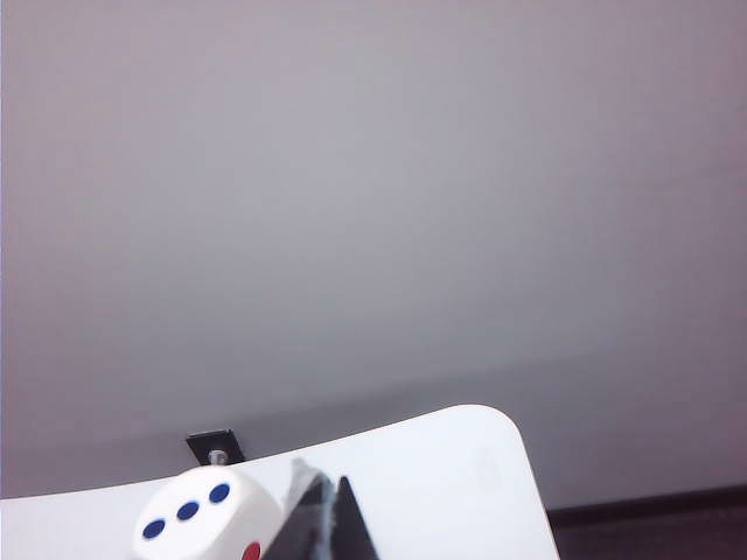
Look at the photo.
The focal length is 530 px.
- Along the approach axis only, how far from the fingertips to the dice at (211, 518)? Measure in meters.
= 0.164
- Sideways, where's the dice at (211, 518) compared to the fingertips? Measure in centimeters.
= 11.1 to the left
